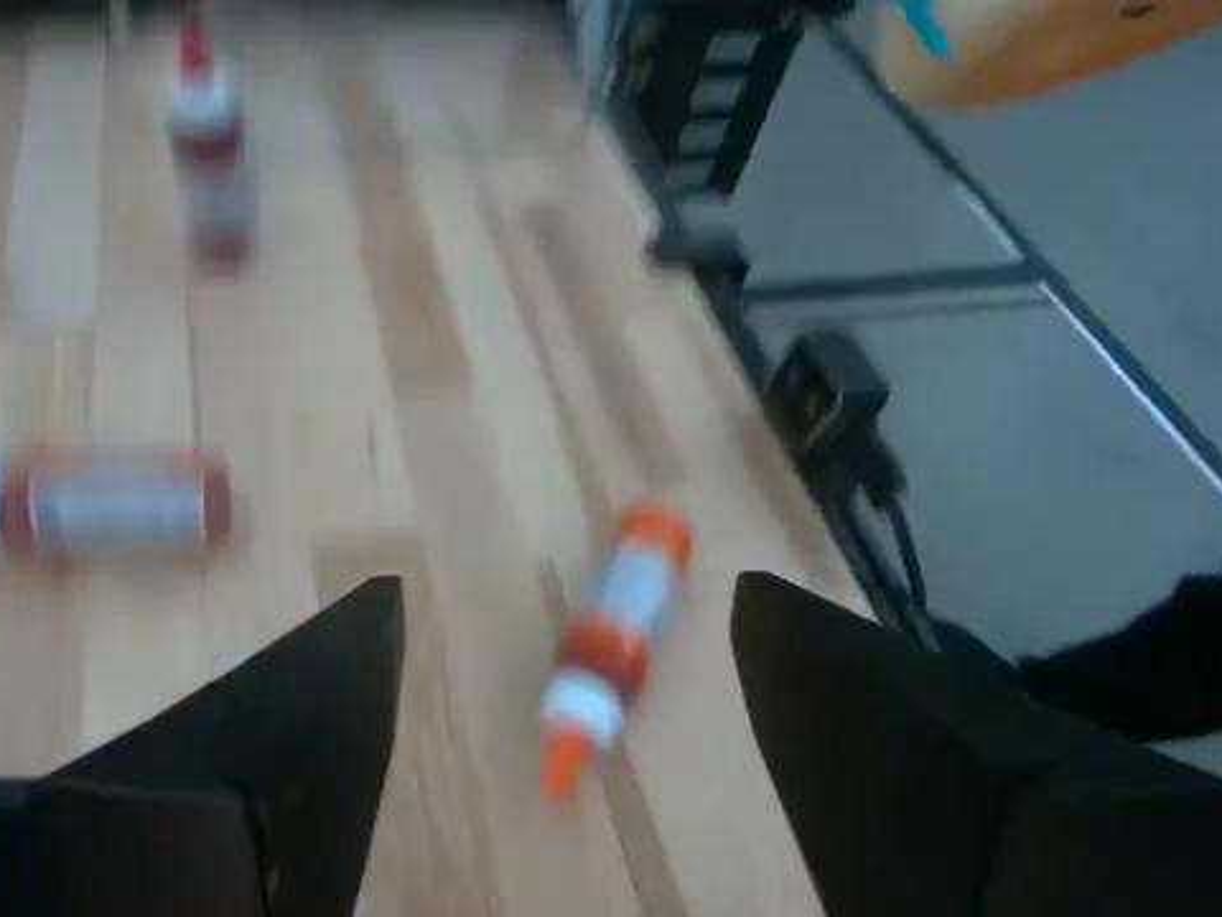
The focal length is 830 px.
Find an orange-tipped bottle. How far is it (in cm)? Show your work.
Pixel: (604, 663)
Endpoints: (552, 801), (661, 508)
Size in the image = √((661 − 552)² + (801 − 508)²) = 313 px
Real size ≈ 12.2 cm
Distance = focal length × real size / size in the image = 830 × 12.2 / 313 = 32.4 cm
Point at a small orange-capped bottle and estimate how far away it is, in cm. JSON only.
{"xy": [59, 505], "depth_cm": 30.9}
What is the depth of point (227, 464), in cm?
36.5
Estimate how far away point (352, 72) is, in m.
0.564
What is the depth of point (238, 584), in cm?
33.2
